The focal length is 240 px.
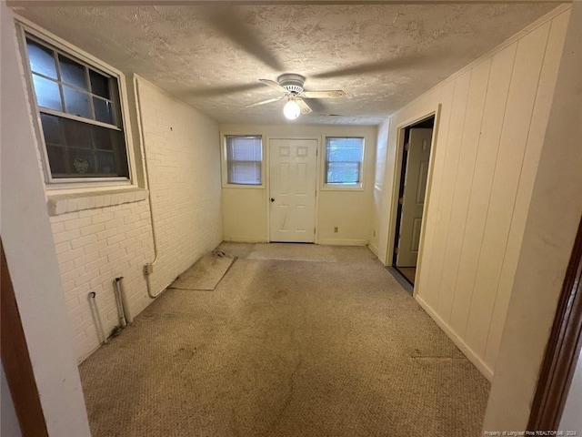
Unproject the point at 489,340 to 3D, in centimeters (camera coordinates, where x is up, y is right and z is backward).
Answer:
(-82, 134, -159)

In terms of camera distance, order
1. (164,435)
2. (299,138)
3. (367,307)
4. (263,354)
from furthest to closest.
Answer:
(299,138), (367,307), (263,354), (164,435)

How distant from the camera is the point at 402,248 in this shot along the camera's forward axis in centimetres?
342

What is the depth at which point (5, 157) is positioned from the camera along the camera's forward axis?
635 mm

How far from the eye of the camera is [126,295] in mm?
2076

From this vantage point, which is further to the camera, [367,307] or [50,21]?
[367,307]

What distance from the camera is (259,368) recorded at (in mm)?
1651

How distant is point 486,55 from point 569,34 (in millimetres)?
1296

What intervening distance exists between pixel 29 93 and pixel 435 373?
3.12 m

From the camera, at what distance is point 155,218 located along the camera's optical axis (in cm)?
247

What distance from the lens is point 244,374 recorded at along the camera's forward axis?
1.60 metres

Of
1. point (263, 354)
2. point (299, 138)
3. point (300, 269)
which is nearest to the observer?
point (263, 354)

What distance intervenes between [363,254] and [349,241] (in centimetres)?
54

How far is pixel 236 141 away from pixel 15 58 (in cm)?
381

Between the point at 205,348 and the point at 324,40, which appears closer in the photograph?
the point at 324,40

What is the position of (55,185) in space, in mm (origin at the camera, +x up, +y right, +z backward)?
(224, -1585, -1596)

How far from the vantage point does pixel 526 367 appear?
72 centimetres

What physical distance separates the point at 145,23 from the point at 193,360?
7.11 feet

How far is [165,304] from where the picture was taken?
2.42 meters

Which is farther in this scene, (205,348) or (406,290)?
(406,290)

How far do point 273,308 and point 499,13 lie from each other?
2.60m

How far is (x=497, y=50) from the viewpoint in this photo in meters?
1.53

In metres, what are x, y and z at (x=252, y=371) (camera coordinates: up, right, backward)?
(-1.05, -0.26, -1.62)
